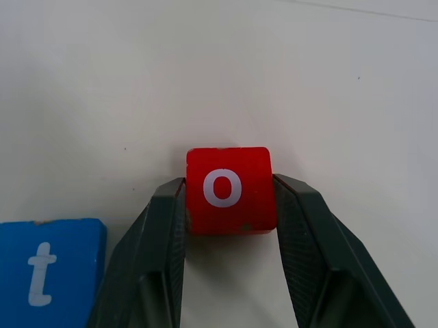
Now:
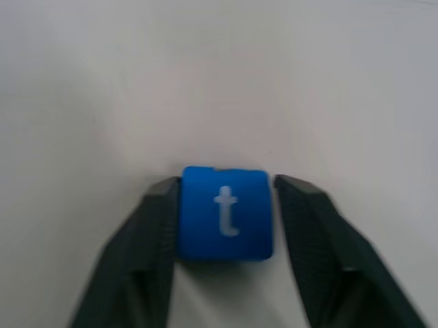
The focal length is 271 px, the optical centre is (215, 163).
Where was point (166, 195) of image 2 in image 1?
on the gripper
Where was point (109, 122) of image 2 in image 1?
out of view
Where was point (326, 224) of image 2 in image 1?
on the gripper
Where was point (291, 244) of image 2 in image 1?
on the gripper
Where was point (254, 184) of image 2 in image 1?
moved
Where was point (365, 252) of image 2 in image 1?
on the gripper
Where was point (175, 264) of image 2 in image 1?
on the gripper
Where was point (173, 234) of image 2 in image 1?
on the gripper
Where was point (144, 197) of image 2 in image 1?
on the gripper
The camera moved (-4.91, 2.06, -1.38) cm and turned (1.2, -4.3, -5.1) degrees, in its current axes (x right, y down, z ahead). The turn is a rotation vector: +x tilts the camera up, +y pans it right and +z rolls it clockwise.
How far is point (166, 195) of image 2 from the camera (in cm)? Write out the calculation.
In image 1: it moves with the camera, so can't triangulate
Depth ≈ 8.2 cm
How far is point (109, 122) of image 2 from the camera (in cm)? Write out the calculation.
In image 1: out of view, so can't triangulate
Depth ≈ 11.9 cm
